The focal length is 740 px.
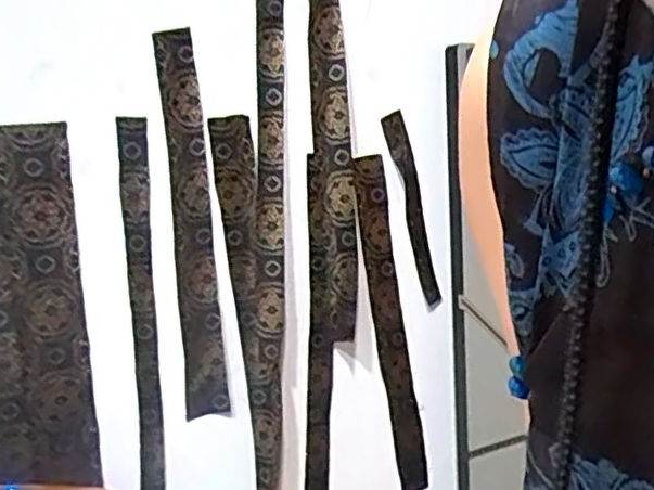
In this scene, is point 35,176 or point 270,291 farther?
point 270,291

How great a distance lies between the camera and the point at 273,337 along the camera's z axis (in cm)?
85.1

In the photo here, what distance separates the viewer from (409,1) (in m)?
0.89

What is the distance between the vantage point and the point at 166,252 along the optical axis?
0.79 m

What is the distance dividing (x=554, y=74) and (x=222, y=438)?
697 millimetres

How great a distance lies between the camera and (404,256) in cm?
93.9

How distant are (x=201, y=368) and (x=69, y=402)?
142 mm

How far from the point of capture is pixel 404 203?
3.039ft

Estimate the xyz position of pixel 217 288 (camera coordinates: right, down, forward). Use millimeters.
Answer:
(-123, 49, 828)

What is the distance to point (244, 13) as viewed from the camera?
0.80 m

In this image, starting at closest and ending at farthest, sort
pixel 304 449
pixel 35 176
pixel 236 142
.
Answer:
1. pixel 35 176
2. pixel 236 142
3. pixel 304 449

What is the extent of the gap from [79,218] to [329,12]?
14.17 inches

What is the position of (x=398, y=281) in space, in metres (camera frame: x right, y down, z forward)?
(0.092, 0.047, 0.941)

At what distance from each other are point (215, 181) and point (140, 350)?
0.654 ft

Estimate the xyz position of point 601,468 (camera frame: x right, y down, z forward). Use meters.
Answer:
(0.081, 0.066, 0.216)

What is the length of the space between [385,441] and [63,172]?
0.53 metres

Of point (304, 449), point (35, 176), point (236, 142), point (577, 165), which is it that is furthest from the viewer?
point (304, 449)

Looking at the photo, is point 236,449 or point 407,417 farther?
point 407,417

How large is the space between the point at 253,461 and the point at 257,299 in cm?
19.9

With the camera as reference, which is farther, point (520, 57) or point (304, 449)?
point (304, 449)

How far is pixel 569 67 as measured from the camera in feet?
0.78

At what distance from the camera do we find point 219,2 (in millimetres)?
785

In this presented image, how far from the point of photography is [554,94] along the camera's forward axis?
0.803ft
